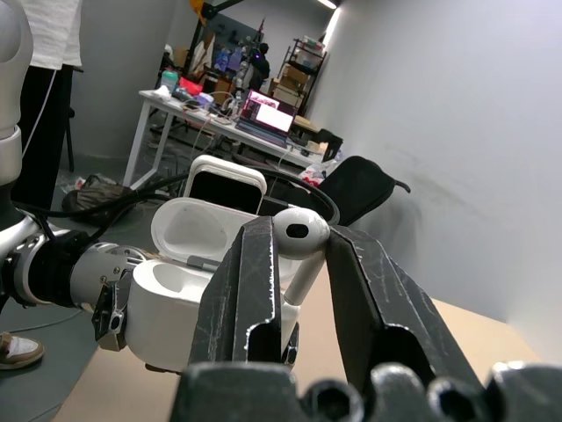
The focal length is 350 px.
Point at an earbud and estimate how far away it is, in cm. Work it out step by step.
Location: (301, 232)
Edges: (296, 208), (307, 256)
Size in the image = √((307 − 296)² + (256 − 208)²) = 49 px
Actual size ≈ 1.5 cm
Depth = focal length × actual size ÷ size in the image = 350 × 1.5 ÷ 49 = 10.7 cm
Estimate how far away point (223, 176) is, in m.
0.19
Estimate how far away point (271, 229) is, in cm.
8.8
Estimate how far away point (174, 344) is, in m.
0.15
